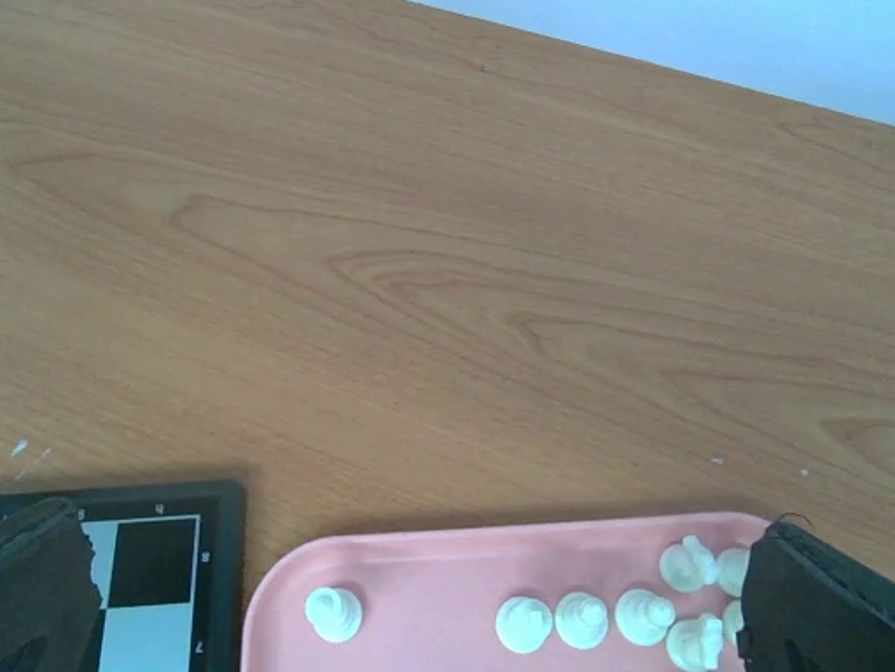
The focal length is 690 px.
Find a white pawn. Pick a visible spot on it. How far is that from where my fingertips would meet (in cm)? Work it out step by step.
Where the fingertips would meet: at (422, 553), depth ≈ 9.5 cm
White pawn: at (645, 616), depth ≈ 25.4 cm
Ahead = object depth - fingertip depth = 25.4 - 9.5 = 15.9 cm
Right of the fingertips ≈ 8.5 cm
Down from the fingertips ≈ 8.1 cm
Straight-line distance = sqrt(ahead^2 + right^2 + down^2) = sqrt(15.9^2 + 8.5^2 + 8.1^2) = 19.8 cm
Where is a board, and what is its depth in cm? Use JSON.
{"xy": [159, 662], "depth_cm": 24.5}
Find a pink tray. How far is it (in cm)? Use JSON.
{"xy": [427, 662], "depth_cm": 25.5}
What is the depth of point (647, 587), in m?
0.265
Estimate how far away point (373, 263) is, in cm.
34.5
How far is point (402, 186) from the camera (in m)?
0.367
